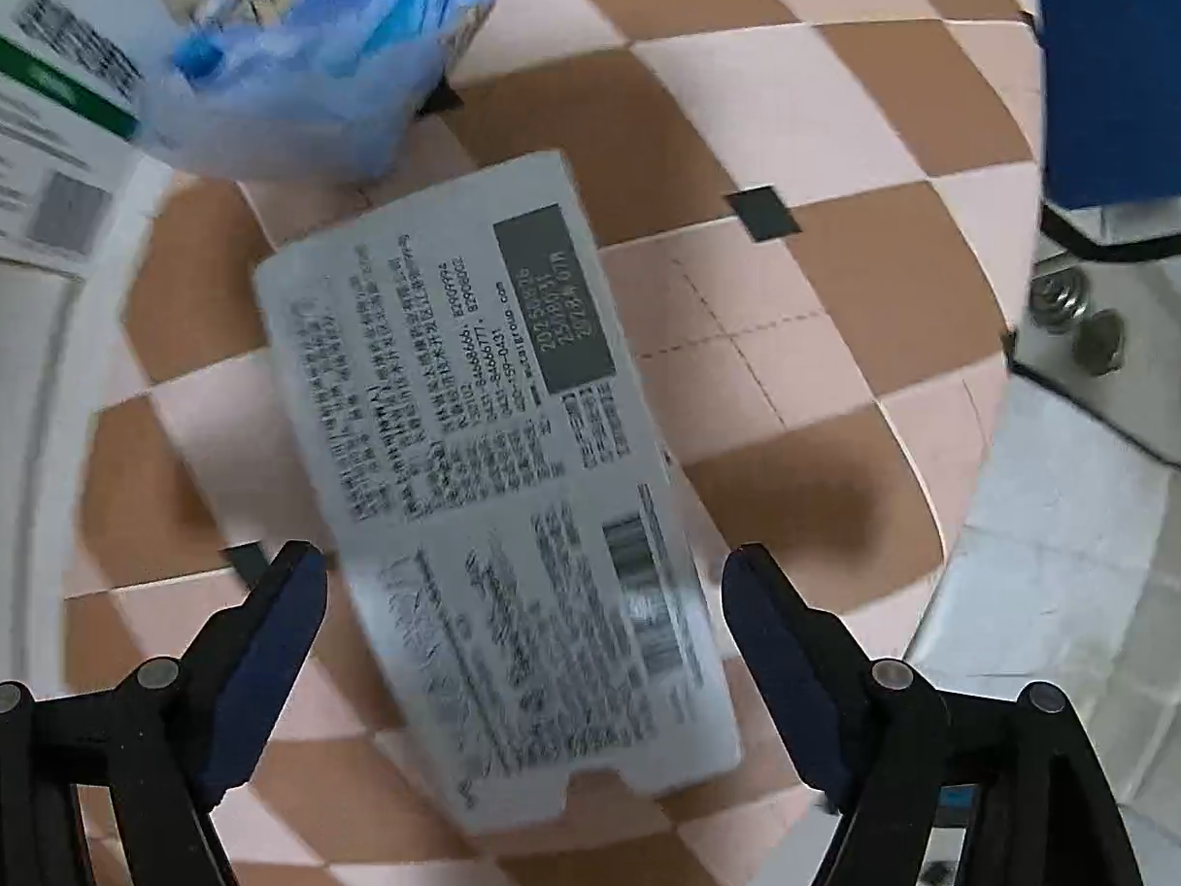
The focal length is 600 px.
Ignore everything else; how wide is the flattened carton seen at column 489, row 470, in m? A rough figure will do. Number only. 0.07
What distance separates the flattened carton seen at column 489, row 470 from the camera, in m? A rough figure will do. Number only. 0.12
